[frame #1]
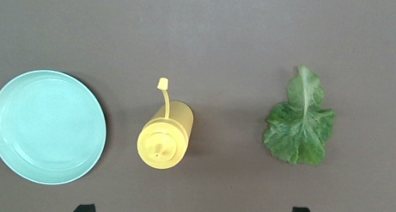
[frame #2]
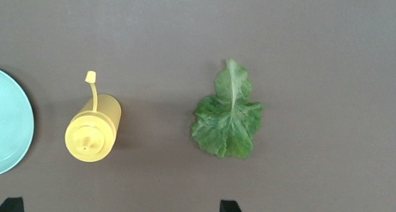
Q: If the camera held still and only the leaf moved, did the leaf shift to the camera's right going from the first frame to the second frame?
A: no
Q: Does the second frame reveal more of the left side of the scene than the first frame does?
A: no
